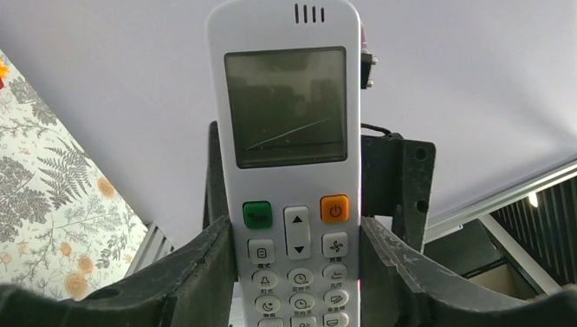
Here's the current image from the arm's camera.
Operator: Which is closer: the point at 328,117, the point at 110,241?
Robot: The point at 328,117
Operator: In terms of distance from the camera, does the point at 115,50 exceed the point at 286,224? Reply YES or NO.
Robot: YES
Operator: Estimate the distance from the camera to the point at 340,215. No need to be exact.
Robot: 5 inches
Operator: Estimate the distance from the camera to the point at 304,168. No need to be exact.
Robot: 5 inches
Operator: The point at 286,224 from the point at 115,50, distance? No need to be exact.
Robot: 26 inches
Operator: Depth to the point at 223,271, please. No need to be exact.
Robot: 5 inches
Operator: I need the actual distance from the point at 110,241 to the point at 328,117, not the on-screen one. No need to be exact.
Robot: 25 inches
